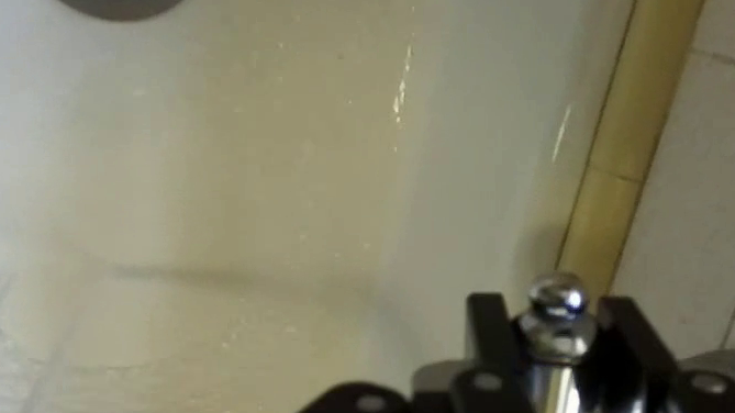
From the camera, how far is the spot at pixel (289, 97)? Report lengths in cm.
about 49.6 centimetres
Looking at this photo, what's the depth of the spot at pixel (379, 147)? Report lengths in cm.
about 50.5 centimetres
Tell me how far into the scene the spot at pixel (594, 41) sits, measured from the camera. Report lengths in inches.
about 13.7 inches
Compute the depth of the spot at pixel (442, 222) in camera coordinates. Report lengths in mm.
about 512 millimetres
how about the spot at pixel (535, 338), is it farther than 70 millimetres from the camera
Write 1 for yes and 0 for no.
1
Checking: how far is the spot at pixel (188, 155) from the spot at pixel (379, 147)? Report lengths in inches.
about 4.6 inches
